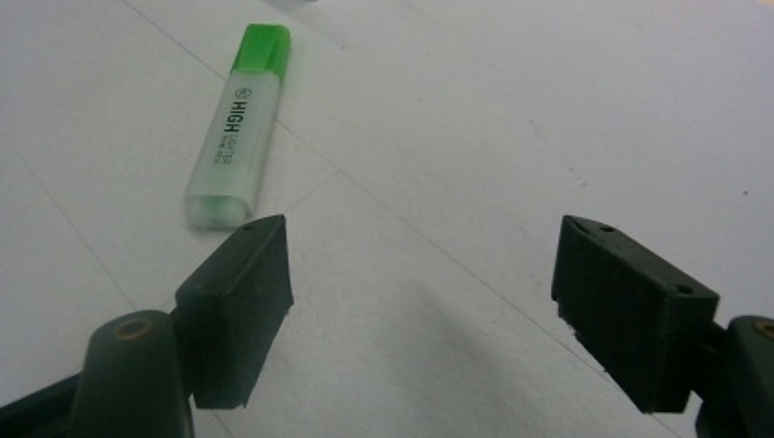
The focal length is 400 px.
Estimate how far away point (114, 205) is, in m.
0.16
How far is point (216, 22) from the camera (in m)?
0.23
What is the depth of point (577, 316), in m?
0.09
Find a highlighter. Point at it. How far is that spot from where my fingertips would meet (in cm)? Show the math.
Where the fingertips would meet: at (417, 241), depth ~ 11.2 cm
Highlighter: at (238, 126), depth ~ 16.6 cm
Ahead = object depth - fingertip depth = 16.6 - 11.2 = 5.4 cm
Right of the fingertips ~ -7.1 cm
Down from the fingertips ~ -4.5 cm
Straight-line distance = sqrt(ahead**2 + right**2 + down**2) = sqrt(5.4**2 + (-7.1)**2 + (-4.5)**2) = 10.0 cm
